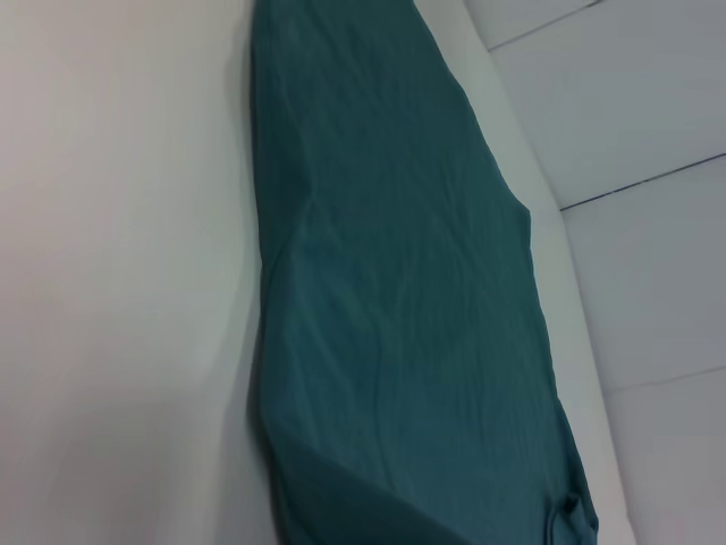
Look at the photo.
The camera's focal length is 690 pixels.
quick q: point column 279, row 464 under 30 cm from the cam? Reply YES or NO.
YES
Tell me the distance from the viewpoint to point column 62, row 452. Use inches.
6.4 in
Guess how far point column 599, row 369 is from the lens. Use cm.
108.5 cm
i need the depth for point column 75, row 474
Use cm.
16.5 cm
